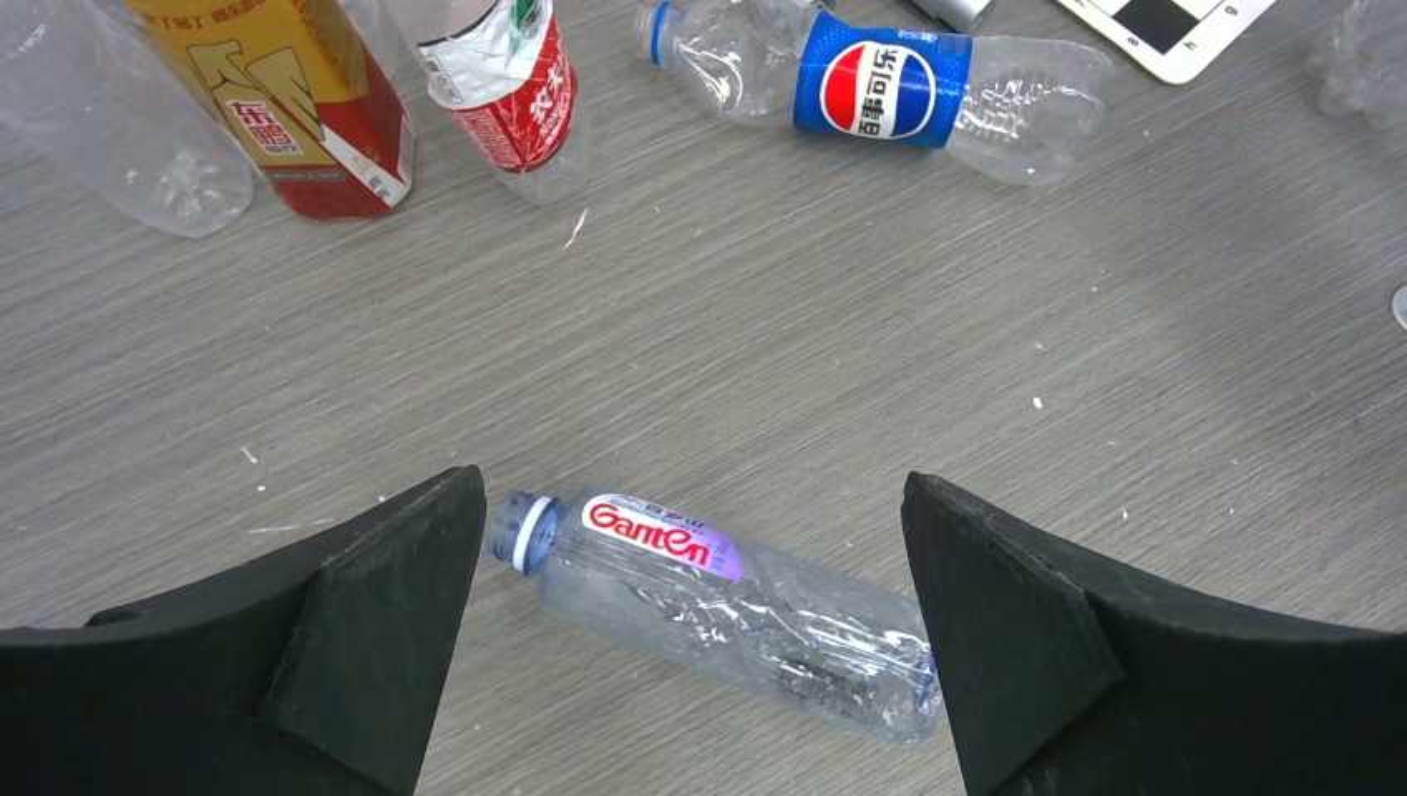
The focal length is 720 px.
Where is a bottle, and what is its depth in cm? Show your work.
Position in the image: (681, 589)
Endpoints: (697, 669), (745, 539)
Size in the image = √((745 - 697)² + (669 - 539)²) = 139 px
Physical size ≈ 5.1 cm
Depth = focal length × physical size / size in the image = 720 × 5.1 / 139 = 26.4 cm
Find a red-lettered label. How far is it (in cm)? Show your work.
Position in the image: (520, 125)
Endpoints: (481, 152), (573, 68)
Size in the image = √((573 - 481)² + (152 - 68)²) = 125 px
Physical size ≈ 5.5 cm
Depth = focal length × physical size / size in the image = 720 × 5.5 / 125 = 31.7 cm
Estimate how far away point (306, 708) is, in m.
0.08
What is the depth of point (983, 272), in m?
0.36
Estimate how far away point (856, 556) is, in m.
0.32
